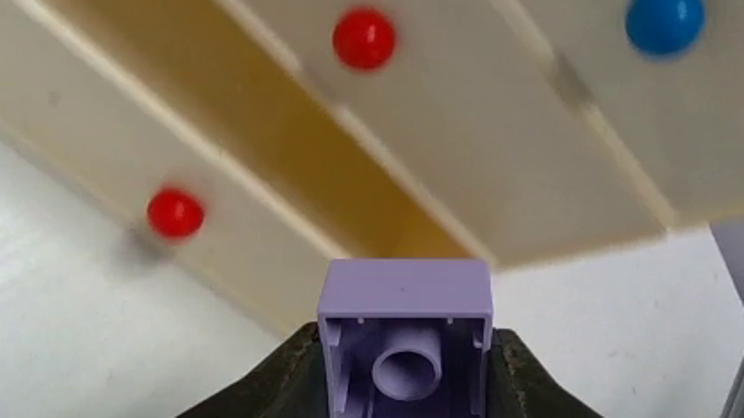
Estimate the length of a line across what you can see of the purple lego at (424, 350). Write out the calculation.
Actual size ≈ 3.1 cm
Edge pixels: (323, 350), (487, 350)
Size in pixels = 487 - 323 = 164 px
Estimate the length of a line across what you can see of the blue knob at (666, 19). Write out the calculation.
Actual size ≈ 1.9 cm
Edge pixels: (627, 19), (703, 19)
Size in pixels = 703 - 627 = 76 px
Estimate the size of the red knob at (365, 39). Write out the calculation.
Actual size ≈ 1.9 cm
Edge pixels: (332, 39), (395, 39)
Size in pixels = 395 - 332 = 63 px
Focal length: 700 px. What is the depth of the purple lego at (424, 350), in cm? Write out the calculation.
Depth = focal length × actual size / size in pixels = 700 × 3.1 / 164 = 13.2 cm
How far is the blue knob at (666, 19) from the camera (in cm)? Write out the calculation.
Depth = focal length × actual size / size in pixels = 700 × 1.9 / 76 = 17.5 cm
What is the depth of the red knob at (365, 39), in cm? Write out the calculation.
Depth = focal length × actual size / size in pixels = 700 × 1.9 / 63 = 21.1 cm
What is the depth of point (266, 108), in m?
0.319
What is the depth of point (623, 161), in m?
0.228
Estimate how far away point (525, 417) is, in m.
0.094
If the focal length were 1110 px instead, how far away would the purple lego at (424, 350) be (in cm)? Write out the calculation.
Depth = focal length × actual size / size in pixels = 1110 × 3.1 / 164 = 21.0 cm
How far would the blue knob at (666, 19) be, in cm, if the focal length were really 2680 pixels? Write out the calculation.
Depth = focal length × actual size / size in pixels = 2680 × 1.9 / 76 = 67.0 cm
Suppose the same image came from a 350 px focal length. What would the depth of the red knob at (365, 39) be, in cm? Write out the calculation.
Depth = focal length × actual size / size in pixels = 350 × 1.9 / 63 = 10.6 cm
